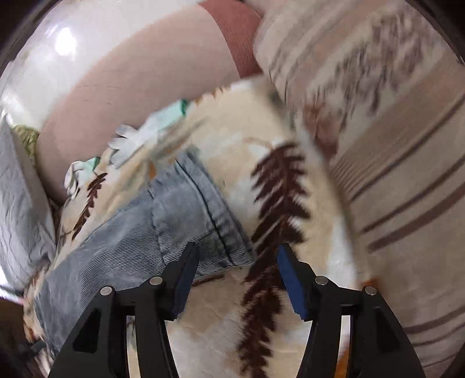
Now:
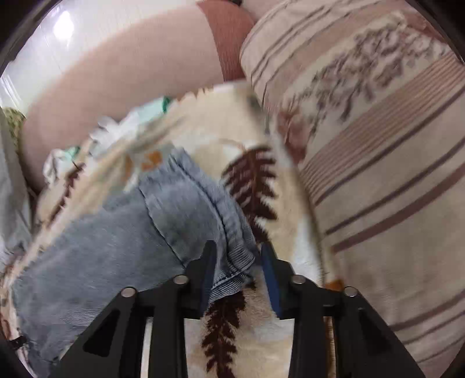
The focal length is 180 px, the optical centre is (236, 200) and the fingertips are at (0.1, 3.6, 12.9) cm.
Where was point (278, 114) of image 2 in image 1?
[303, 109]
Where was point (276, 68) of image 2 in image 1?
[294, 61]
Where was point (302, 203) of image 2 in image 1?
[336, 200]
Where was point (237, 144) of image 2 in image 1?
[263, 142]
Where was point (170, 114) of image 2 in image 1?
[190, 117]
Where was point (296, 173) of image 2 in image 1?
[328, 169]
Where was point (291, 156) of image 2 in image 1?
[321, 152]
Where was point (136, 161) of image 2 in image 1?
[159, 167]
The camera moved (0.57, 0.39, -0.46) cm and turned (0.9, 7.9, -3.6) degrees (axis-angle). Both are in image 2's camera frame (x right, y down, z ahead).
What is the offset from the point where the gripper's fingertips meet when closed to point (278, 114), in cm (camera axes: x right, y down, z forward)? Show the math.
Match in image 1: (303, 109)
Lens distortion: too large to triangulate
Estimated depth ≈ 14.2 cm
Right of the camera ≈ 3.7 cm
Down from the camera ≈ -7.5 cm
Offset = (right, down, depth) − fingertips = (3.7, -7.5, 14.2) − (0.1, 3.6, 12.9) = (3.6, -11.1, 1.3) cm
Between the fingers? no
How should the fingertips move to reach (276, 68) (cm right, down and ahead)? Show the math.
Match in image 1: (294, 61)
Lens distortion: too large to triangulate
Estimated depth ≈ 13.5 cm
Right of the camera ≈ 3.9 cm
Down from the camera ≈ -12.7 cm
Offset = (right, down, depth) − fingertips = (3.9, -12.7, 13.5) − (0.1, 3.6, 12.9) = (3.8, -16.3, 0.6) cm
Between the fingers? no
